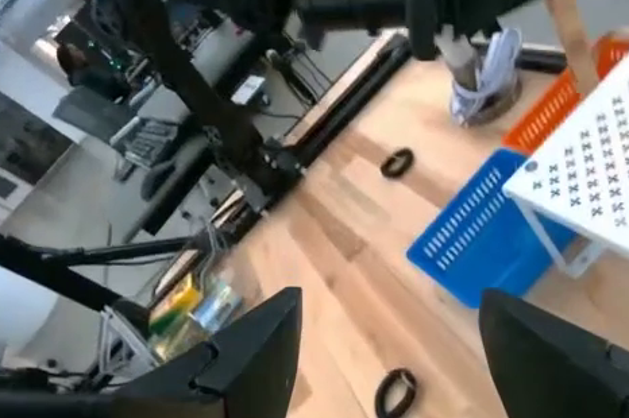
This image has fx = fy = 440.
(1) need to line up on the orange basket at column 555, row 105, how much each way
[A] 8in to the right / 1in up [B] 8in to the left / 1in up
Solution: A
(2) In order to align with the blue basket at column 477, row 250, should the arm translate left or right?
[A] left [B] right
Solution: B
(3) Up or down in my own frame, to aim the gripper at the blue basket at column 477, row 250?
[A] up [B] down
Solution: B
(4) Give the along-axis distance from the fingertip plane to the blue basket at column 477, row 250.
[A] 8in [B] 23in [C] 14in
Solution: C
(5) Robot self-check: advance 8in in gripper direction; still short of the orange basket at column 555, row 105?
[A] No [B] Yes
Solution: B
